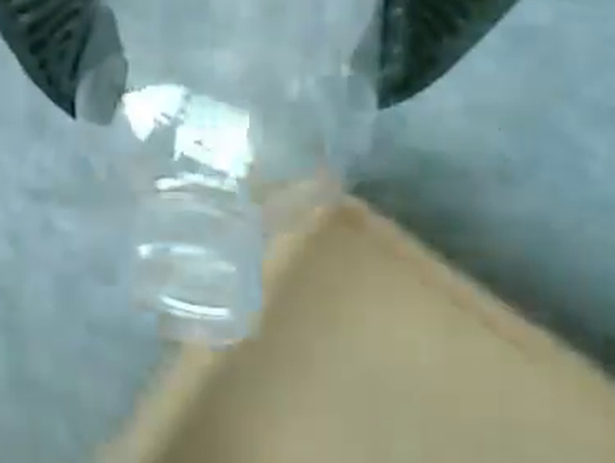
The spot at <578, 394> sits 8.9 in from the camera.
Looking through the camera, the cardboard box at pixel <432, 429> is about 9.0 in away.
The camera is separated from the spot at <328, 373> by 9.0 in.
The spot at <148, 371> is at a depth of 9.1 in.
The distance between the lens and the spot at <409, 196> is 8.9 in.
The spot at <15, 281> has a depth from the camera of 9.1 in.
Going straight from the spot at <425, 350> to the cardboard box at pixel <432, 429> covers 0.9 in.
